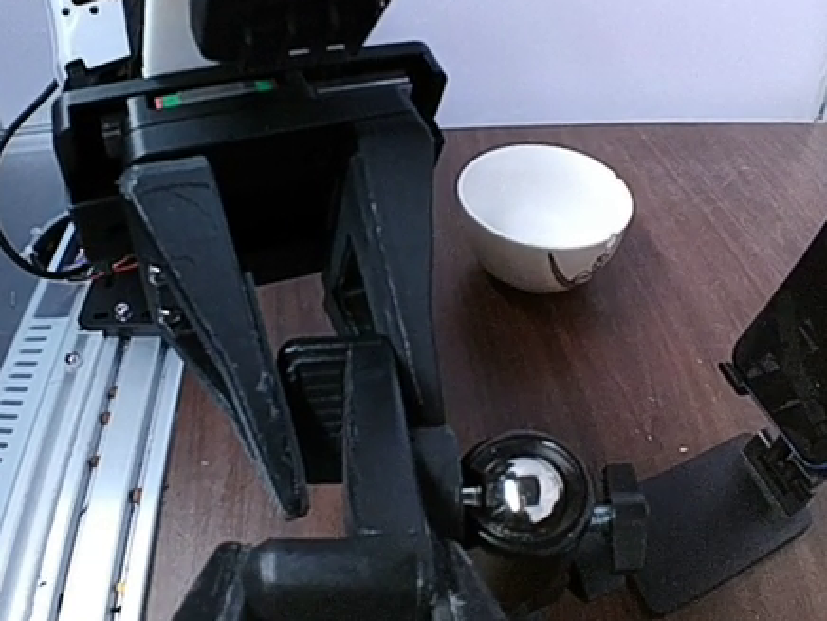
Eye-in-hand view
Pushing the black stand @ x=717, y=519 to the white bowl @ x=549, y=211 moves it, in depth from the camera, farther
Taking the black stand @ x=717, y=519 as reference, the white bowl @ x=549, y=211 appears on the left side in the photo.
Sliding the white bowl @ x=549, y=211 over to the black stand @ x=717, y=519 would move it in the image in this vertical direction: down.
